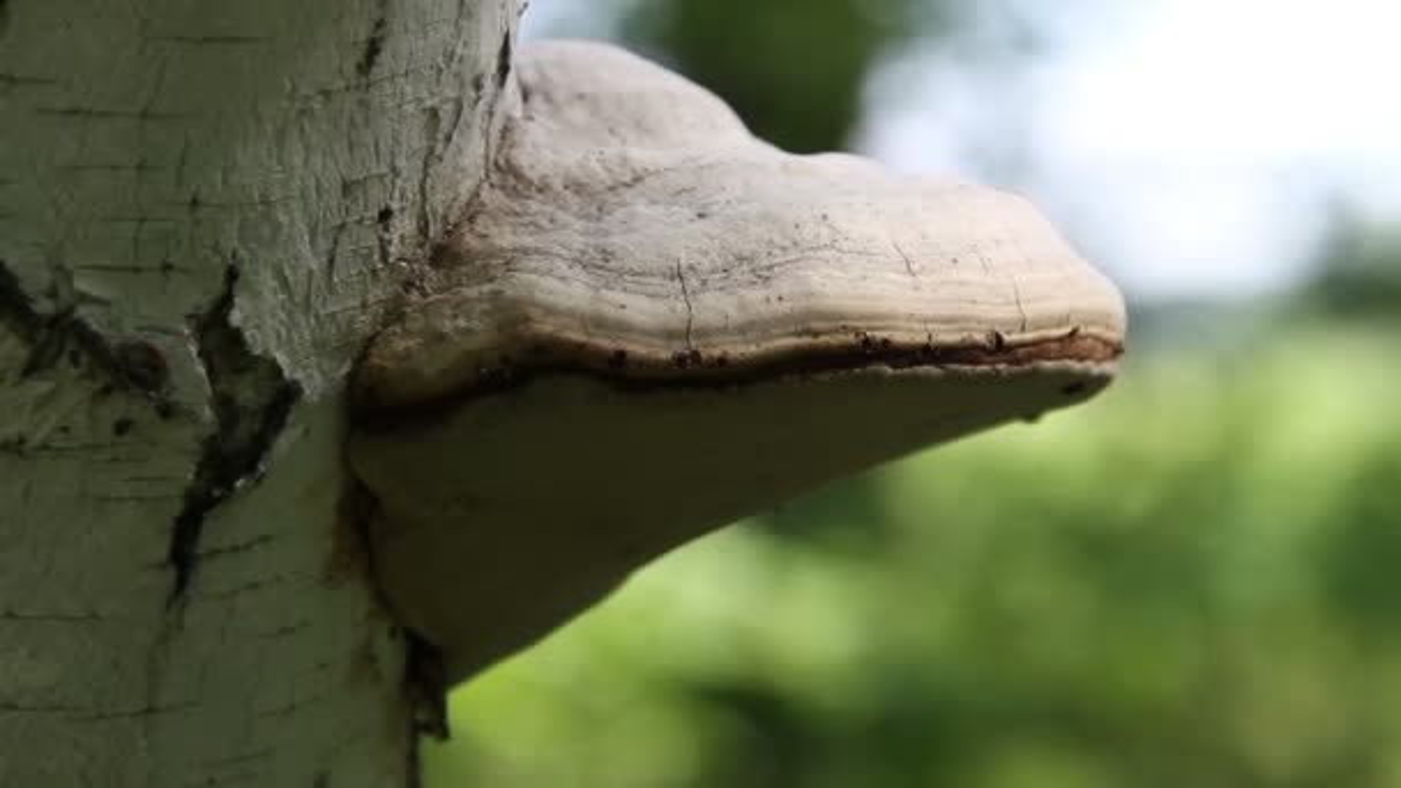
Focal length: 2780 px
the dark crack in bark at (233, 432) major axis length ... 7 cm
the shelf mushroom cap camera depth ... 54 cm
